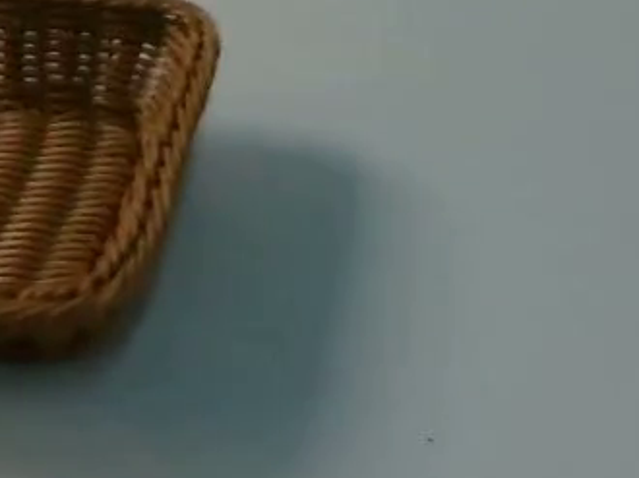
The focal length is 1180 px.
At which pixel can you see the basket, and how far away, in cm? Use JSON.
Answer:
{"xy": [182, 80], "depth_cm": 51.9}

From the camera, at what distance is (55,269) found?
1.651 ft

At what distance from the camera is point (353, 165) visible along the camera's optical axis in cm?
57.6

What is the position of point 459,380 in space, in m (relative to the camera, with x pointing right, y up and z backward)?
(0.058, -0.058, -0.485)

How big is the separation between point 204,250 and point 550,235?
16.0cm

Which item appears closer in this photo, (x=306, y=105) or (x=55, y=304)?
(x=55, y=304)

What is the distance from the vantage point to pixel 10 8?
0.550 meters

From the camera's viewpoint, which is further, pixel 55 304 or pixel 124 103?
pixel 124 103

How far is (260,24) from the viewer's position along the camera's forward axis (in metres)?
0.654

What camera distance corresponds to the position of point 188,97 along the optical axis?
516 millimetres

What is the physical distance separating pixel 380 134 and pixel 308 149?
38 mm

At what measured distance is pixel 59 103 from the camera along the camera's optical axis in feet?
1.884

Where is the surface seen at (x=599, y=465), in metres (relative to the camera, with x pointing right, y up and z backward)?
(0.109, -0.088, -0.458)

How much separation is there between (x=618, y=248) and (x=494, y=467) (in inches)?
5.51

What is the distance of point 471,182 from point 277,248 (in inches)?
4.09

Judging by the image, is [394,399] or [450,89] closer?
[394,399]

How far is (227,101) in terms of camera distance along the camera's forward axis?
0.607 metres

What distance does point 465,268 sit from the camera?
20.89 inches
